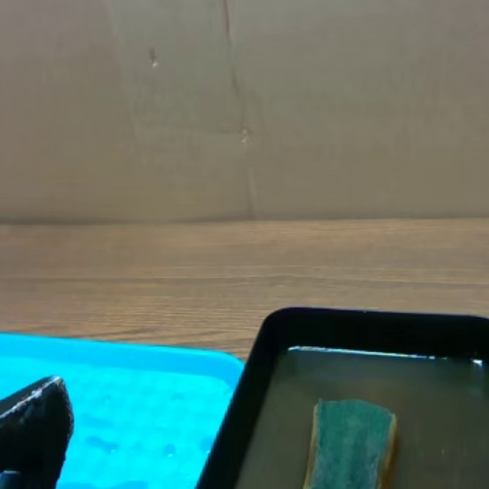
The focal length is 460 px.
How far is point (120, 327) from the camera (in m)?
0.443
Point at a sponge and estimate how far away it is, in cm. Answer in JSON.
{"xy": [352, 438], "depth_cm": 26.6}
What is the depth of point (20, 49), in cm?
59.1
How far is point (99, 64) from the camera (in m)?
0.585
